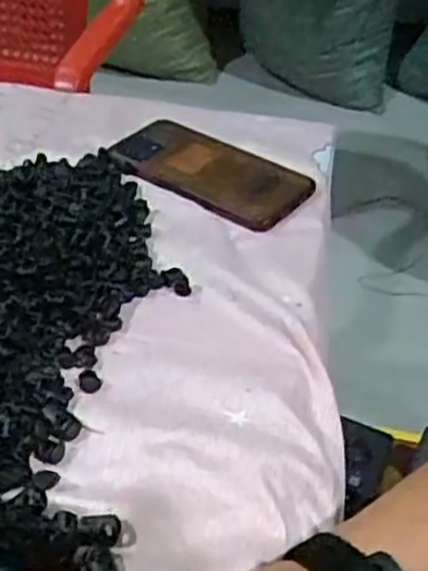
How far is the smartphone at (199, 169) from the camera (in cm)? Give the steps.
Edge pixels: (120, 140), (293, 211)
Real size across the line of sight ≈ 15.2 cm
Size in the image = √((293 − 120)² + (211 − 140)²) = 187 px
Focal length ≈ 770 px
Depth = focal length × real size ÷ size in the image = 770 × 15.2 ÷ 187 = 62.6 cm
